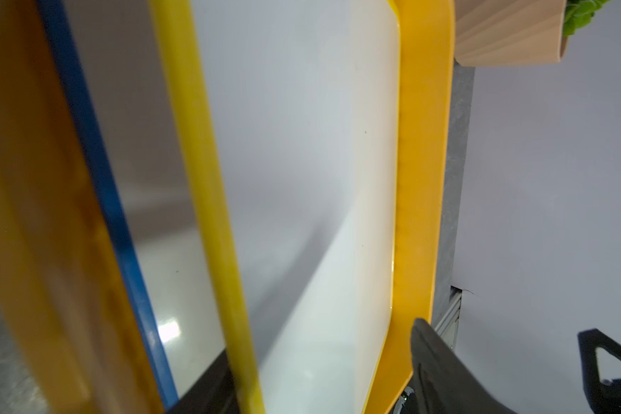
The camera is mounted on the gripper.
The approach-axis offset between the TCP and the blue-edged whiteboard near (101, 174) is 43 millimetres.
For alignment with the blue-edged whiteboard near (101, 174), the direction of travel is left.
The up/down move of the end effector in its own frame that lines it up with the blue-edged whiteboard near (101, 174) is 47 millimetres up.
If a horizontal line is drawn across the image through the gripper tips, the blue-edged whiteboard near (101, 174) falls above it.
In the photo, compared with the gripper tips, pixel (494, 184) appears higher.
